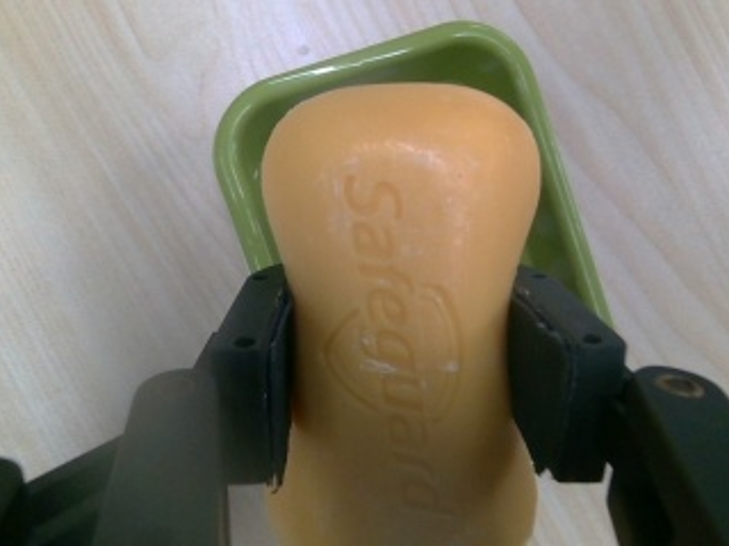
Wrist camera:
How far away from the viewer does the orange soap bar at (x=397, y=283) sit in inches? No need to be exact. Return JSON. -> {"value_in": 3}
